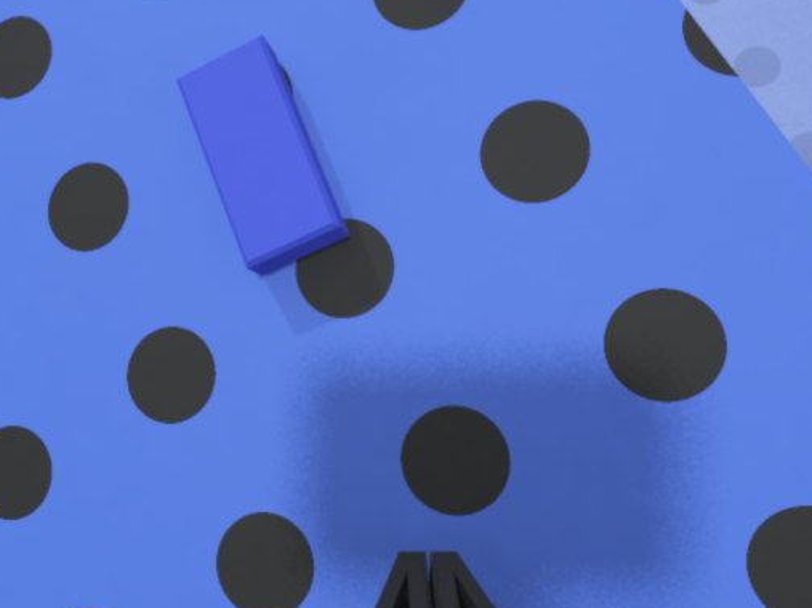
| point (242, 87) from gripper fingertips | 11.7 cm |
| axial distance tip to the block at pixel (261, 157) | 4.7 cm |
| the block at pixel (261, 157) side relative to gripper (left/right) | left |
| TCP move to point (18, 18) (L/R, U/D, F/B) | 11.2 cm left, 10.8 cm up, 9.4 cm forward |
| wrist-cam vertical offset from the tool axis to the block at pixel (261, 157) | 7.9 cm up |
